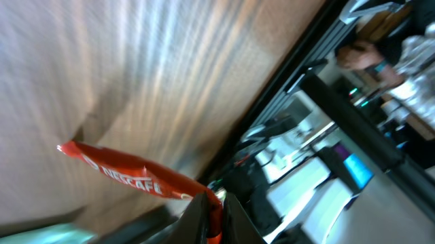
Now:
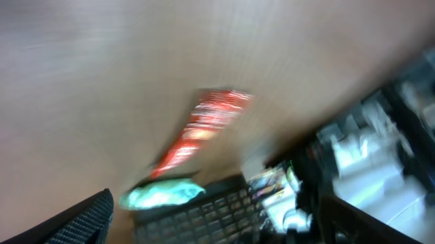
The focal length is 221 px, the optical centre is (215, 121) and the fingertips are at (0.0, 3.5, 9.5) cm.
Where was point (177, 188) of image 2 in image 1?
[38, 242]
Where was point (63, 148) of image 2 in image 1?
out of view
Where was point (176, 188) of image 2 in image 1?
[36, 242]
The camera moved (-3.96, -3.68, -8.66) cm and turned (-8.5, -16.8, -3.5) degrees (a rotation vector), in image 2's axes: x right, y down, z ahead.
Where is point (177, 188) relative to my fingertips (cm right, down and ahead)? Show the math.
Match in image 1: (38, 242)
Lens distortion: small
Corrected for the turn = (38, 242) rotated by (8.5, 16.8, 3.5) degrees = (128, 180)
Disparity in x = 128 - 177 = -49 px
Pixels from centre = 128 - 215 = -87 px
Depth = (focal length * move right - pixels from centre * move ahead) / disparity = (221 * (-3.96) - (-87) * (-8.66)) / (-49) = (-875.16 - 753.42) / (-49) = -1628.58 / (-49) = 33.2 cm
Right of the camera = (x - centre x) * depth / focal length = (177 - 215) * 33.2 / 221 = -5.7 cm
Down from the camera = (y - centre y) * depth / focal length = (188 - 121) * 33.2 / 221 = 10.1 cm
From the fingertips = (right, down, depth) - fingertips = (-5.7, 10.1, 33.2) - (0.0, 3.5, 9.5) = (-5.7, 6.6, 23.7) cm
If I closed now, would that point be between the fingertips? no
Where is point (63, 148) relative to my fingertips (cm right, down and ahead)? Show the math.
Match in image 1: out of view, so can't triangulate
Estimated depth ~ 15.1 cm
Right of the camera = (x - centre x) * depth / focal length = (63 - 215) * 15.1 / 221 = -10.4 cm
Down from the camera = (y - centre y) * depth / focal length = (148 - 121) * 15.1 / 221 = 1.8 cm
From the fingertips = (right, down, depth) - fingertips = (-10.4, 1.8, 15.1) - (0.0, 3.5, 9.5) = (-10.4, -1.7, 5.6) cm
If I closed now, would that point be between the fingertips? no
